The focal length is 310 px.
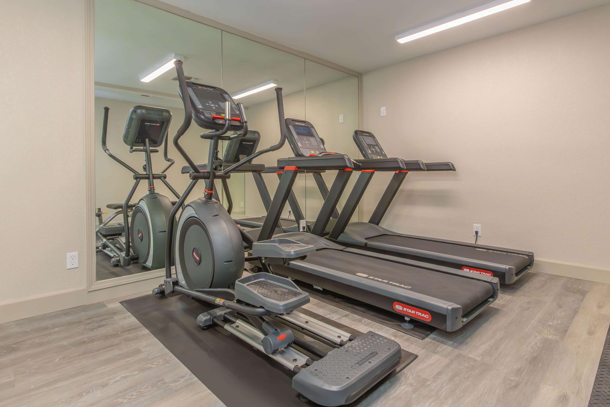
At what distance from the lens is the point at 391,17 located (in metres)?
3.19

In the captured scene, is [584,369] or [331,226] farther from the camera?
[331,226]

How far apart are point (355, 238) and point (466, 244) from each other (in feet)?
3.95

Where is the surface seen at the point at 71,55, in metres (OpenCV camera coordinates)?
(-1.78, -1.12, 2.37)

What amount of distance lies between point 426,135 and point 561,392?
3.42m

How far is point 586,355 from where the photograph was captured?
1706 mm

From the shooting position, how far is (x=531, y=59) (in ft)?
11.1

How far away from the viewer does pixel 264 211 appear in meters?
4.05

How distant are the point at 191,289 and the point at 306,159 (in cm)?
145

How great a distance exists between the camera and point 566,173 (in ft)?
10.5

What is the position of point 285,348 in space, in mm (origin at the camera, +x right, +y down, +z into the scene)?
(-102, 756, 1633)

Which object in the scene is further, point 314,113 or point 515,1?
point 314,113

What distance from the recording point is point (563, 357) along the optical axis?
1.70 metres

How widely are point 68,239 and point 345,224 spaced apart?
2.63 metres

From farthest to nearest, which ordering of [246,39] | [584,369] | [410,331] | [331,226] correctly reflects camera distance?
[331,226] > [246,39] > [410,331] > [584,369]

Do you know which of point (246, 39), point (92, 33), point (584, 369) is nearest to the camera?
point (584, 369)

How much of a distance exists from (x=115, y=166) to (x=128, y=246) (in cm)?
73

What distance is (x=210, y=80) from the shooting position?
3.30m

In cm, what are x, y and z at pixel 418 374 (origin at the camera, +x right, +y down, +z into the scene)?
(57, 85, 156)

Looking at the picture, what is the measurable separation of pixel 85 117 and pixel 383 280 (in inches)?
103

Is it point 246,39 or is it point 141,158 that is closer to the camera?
point 141,158

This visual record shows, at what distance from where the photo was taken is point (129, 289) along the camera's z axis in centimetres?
268

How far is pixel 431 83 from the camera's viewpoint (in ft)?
13.8
